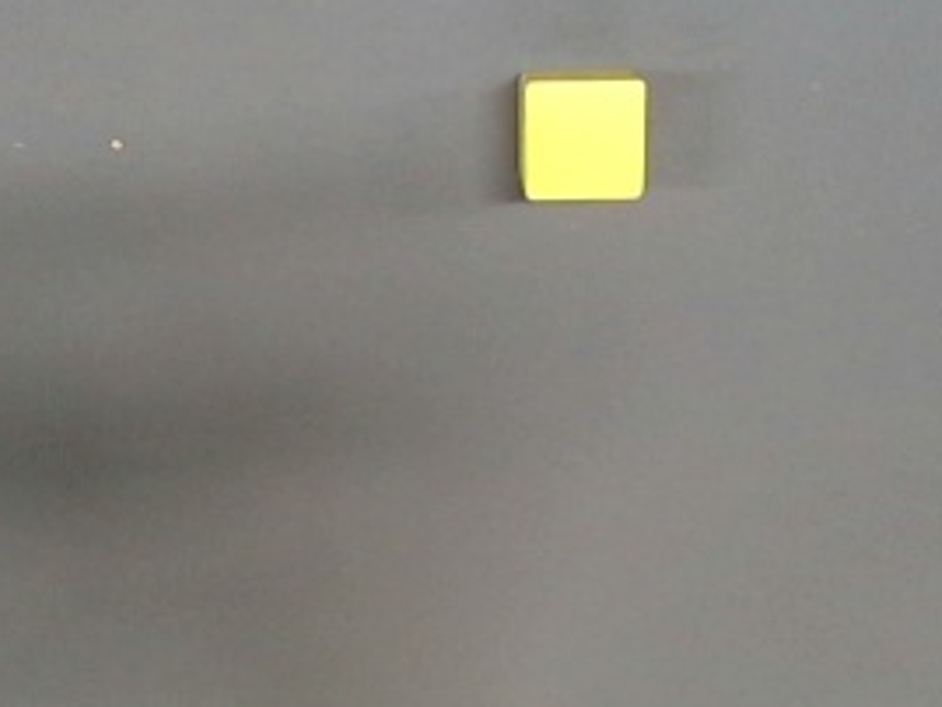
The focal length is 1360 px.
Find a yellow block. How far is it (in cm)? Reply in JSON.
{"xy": [579, 117], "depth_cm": 56.1}
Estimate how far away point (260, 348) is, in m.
0.64
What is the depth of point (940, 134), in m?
0.60
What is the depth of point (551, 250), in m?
0.62
